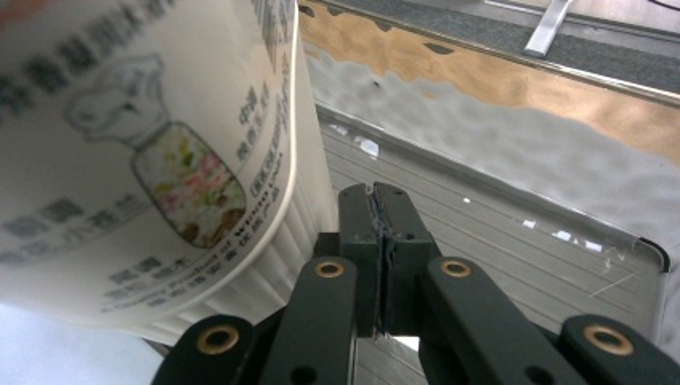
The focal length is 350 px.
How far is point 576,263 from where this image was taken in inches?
6.55

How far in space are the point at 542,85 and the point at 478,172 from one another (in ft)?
0.21

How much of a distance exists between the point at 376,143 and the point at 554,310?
126 mm

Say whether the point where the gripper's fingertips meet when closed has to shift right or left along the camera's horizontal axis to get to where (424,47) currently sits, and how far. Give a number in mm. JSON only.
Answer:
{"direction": "right", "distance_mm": 29}

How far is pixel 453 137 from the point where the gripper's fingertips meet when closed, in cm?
10.1

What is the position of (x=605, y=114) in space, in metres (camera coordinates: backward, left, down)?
(-0.137, -0.105, -0.031)

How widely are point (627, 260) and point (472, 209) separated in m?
0.07

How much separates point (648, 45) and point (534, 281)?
1.45 metres

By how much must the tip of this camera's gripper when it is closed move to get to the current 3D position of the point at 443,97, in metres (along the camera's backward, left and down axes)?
(-0.061, -0.043, -0.054)

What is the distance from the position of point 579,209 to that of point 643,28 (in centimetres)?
148.7

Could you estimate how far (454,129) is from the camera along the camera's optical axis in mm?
186

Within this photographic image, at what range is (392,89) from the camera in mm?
188

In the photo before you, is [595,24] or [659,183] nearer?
[659,183]

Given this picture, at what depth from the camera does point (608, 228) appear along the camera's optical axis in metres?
0.17

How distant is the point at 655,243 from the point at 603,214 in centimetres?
2.4

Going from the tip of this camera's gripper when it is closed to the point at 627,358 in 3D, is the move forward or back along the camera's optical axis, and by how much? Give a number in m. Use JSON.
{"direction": "back", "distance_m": 0.059}

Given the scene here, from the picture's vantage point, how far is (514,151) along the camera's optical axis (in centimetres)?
17.4

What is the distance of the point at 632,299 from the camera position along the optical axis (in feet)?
0.51

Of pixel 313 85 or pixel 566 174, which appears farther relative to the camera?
pixel 313 85

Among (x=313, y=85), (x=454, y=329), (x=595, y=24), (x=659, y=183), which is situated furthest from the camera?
(x=595, y=24)

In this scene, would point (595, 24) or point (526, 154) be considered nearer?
point (526, 154)

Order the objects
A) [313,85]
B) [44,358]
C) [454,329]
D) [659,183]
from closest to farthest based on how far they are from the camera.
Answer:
[454,329] → [659,183] → [44,358] → [313,85]

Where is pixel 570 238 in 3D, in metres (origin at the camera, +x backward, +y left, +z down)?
(-0.173, -0.115, 0.023)

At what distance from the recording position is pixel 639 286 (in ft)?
0.52

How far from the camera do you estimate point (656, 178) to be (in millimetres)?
144

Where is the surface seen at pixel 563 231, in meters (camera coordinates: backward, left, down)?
(-0.175, -0.113, 0.020)

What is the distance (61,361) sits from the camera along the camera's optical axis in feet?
0.54
